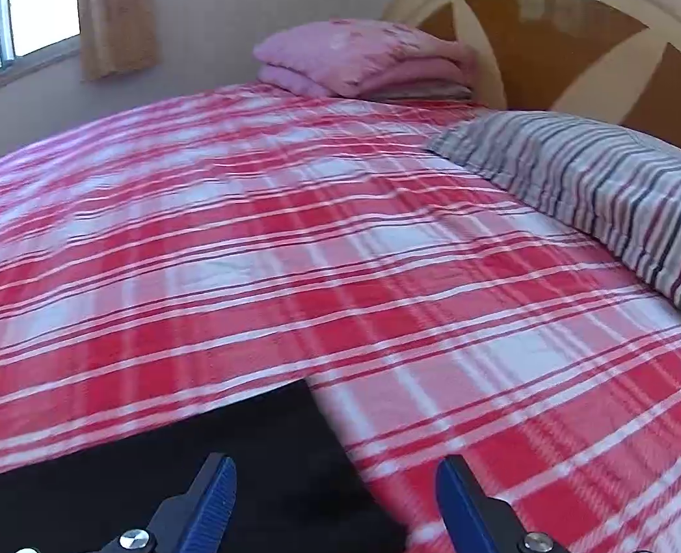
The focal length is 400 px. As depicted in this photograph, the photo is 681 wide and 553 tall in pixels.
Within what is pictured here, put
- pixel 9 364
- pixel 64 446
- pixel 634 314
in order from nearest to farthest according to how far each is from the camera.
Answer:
1. pixel 64 446
2. pixel 9 364
3. pixel 634 314

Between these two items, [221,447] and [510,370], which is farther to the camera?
[510,370]

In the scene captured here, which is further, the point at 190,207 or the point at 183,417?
the point at 190,207

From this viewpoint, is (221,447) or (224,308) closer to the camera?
(221,447)

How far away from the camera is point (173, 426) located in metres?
0.196

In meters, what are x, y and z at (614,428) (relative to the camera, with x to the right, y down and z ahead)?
(0.154, 0.075, 0.172)

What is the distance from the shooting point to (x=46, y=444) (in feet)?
0.594

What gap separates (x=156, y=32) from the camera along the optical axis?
155.6 centimetres

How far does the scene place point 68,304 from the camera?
29.0cm

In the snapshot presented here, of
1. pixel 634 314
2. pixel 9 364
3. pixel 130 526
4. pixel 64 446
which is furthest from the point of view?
pixel 634 314

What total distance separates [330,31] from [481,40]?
39.0cm

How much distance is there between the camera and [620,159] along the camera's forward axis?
1.208ft

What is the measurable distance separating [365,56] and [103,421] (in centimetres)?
86.5

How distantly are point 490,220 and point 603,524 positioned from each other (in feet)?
1.039

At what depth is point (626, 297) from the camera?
29.2 cm

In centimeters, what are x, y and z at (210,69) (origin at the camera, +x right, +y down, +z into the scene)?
(-63.3, -108.4, 176.7)

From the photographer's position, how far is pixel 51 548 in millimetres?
125

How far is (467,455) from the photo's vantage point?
17.5 centimetres

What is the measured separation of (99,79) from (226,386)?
2.072m

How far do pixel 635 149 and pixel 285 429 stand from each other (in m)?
0.497

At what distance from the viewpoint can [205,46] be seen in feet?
5.554

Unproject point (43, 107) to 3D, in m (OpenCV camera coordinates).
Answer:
(-1.483, -0.972, 1.506)

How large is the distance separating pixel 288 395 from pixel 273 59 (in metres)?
1.105
